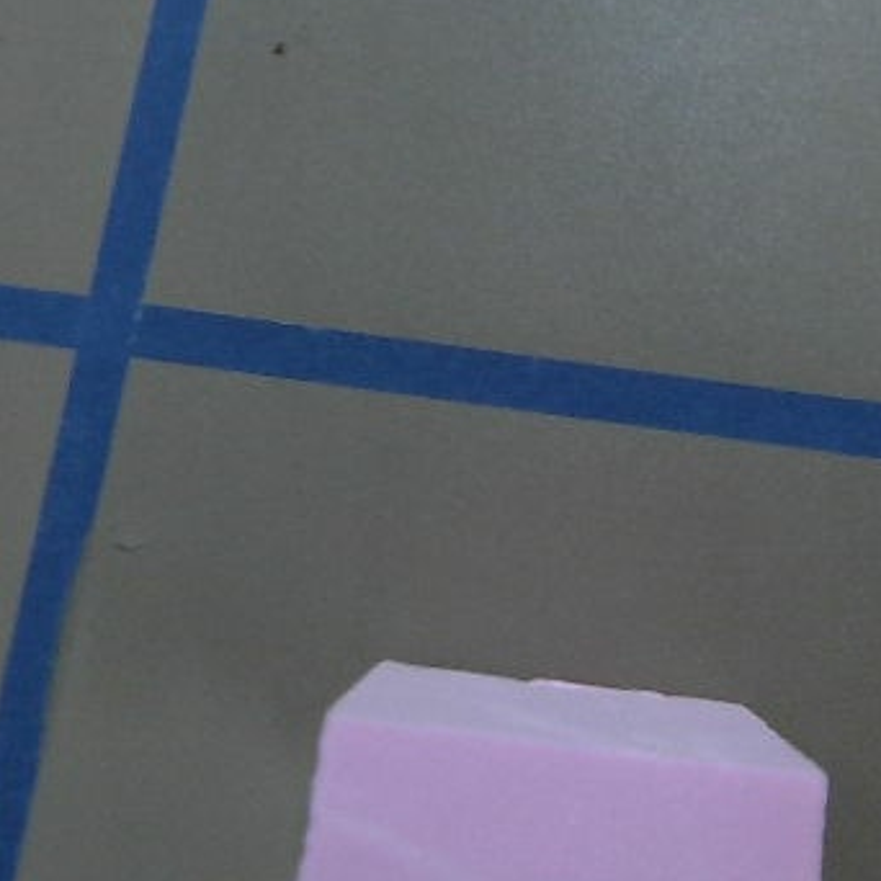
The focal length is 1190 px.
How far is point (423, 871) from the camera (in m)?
0.144
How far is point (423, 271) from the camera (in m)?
0.219
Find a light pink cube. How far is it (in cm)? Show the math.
Pixel: (477, 799)
Edge pixels: (315, 794), (825, 794)
Span in the image = 825 - 315 = 510 px
Actual span ~ 6.2 cm
Depth = focal length * actual span / span in the image = 1190 * 6.2 / 510 = 14.5 cm
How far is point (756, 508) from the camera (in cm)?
21.0
